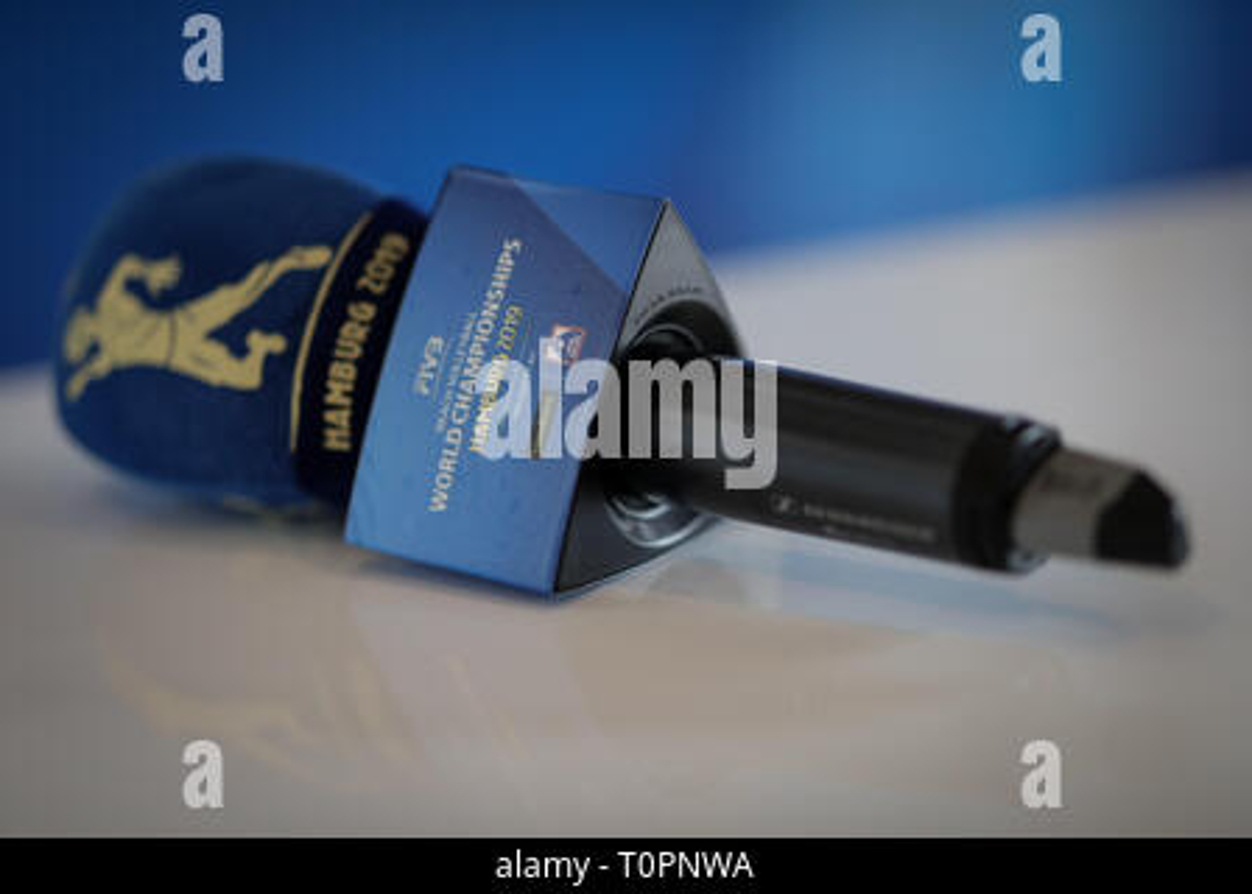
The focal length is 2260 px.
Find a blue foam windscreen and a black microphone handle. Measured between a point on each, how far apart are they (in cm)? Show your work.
Blue foam windscreen: pixel (205, 322), depth ≈ 54.7 cm
Black microphone handle: pixel (867, 470), depth ≈ 47.6 cm
Gap across the image ≈ 15.7 cm
Depth gap = 54.7 − 47.6 = 7.1 cm
Total distance = √(gap across the image² + depth gap²) = √(15.7² + 7.1²) = 17.2 cm
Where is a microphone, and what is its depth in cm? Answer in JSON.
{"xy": [401, 395], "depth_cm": 51.6}
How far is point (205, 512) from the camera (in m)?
0.595
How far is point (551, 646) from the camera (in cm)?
49.9
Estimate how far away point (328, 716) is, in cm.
47.2
